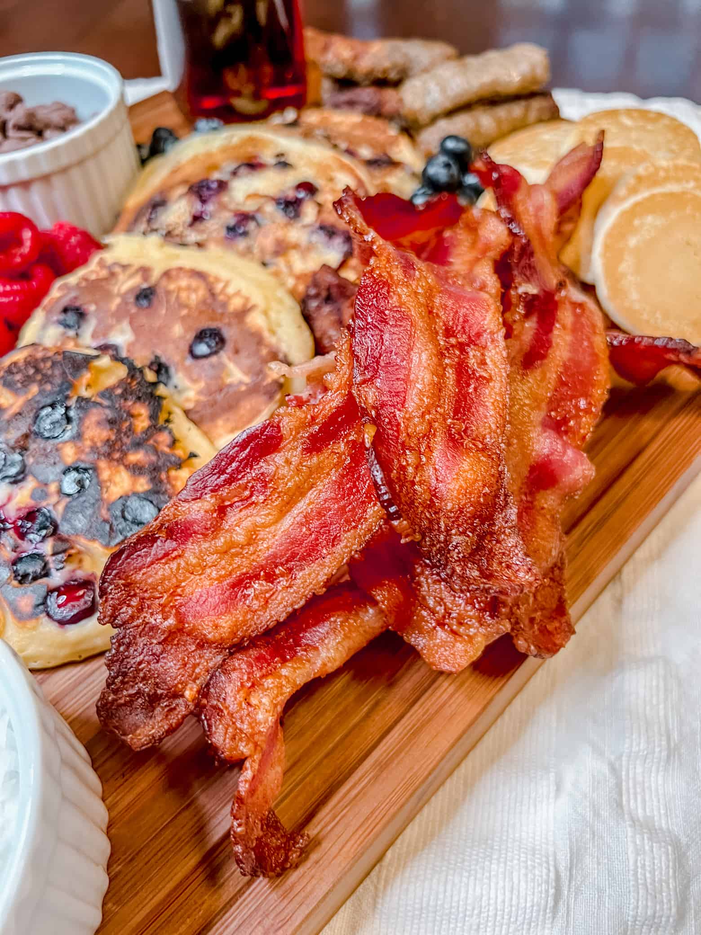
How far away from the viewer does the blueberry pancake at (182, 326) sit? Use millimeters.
379 mm
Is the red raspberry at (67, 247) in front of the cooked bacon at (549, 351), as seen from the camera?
no
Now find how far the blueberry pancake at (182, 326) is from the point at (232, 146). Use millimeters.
101 mm
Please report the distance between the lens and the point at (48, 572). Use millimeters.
333 mm
